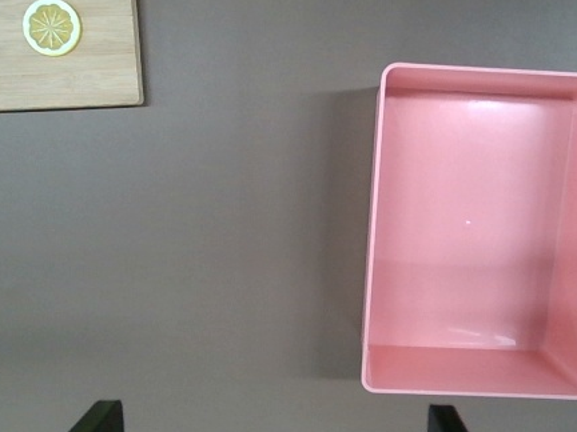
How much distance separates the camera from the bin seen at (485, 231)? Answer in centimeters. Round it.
58 centimeters
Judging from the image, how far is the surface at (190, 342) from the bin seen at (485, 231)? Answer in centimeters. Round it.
37 centimeters
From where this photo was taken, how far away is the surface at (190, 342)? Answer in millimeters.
616 millimeters
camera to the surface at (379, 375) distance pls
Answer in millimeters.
534 millimeters
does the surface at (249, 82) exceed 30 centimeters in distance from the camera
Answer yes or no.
yes
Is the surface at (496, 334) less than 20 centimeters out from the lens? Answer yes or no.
no
